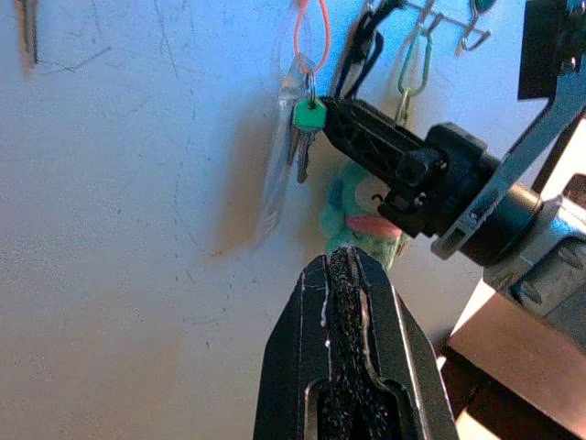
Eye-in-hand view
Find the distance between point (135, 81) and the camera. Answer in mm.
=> 157 mm
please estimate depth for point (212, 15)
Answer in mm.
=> 163 mm
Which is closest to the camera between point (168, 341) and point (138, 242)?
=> point (138, 242)
